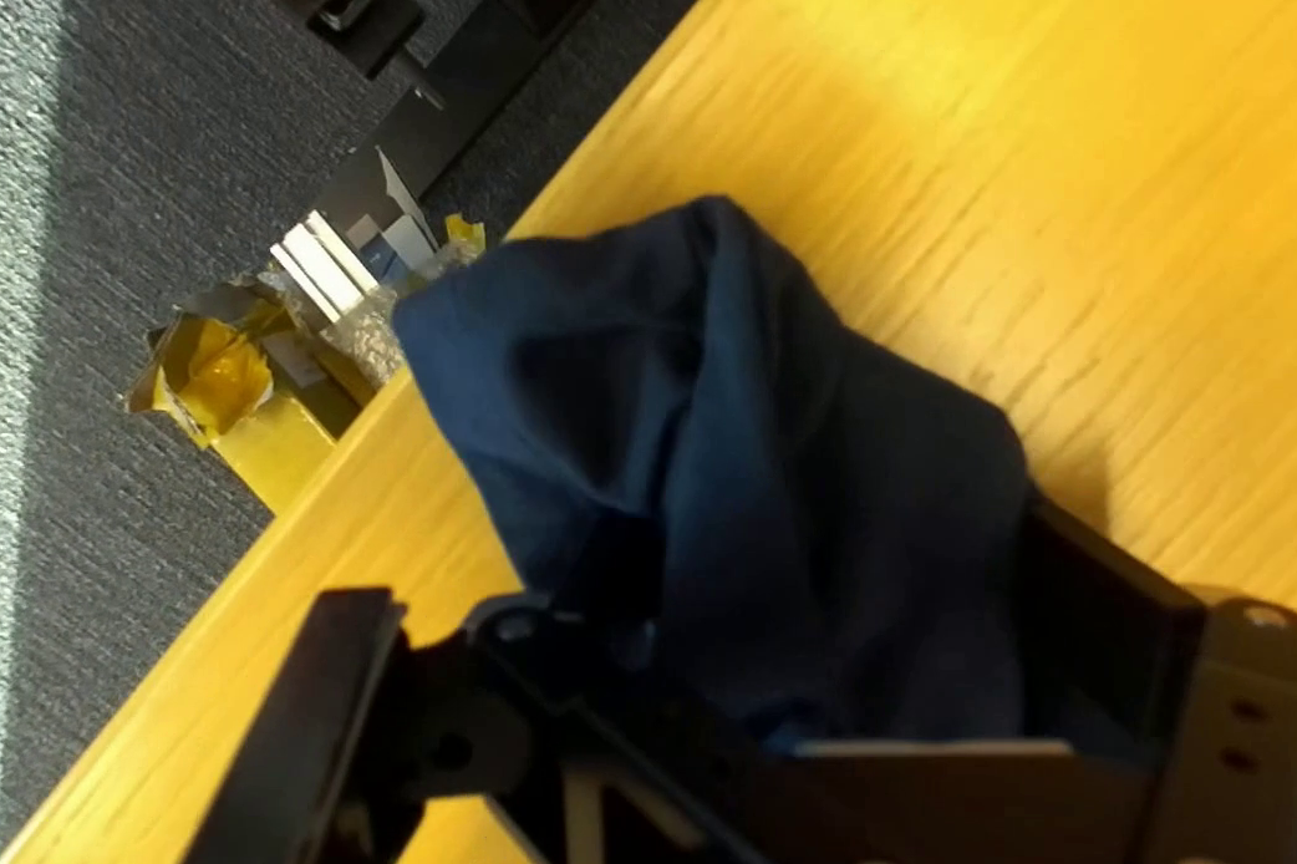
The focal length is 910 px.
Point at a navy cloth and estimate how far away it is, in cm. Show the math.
Pixel: (751, 487)
Edge pixels: (467, 268), (1021, 700)
Size in pixels = sqrt((1021 - 467)^2 + (700 - 268)^2) = 703 px
Actual size: about 10.9 cm
Depth = focal length * actual size / size in pixels = 910 * 10.9 / 703 = 14.1 cm
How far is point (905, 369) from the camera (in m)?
0.149
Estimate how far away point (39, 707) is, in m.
1.004
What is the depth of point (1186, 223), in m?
0.155
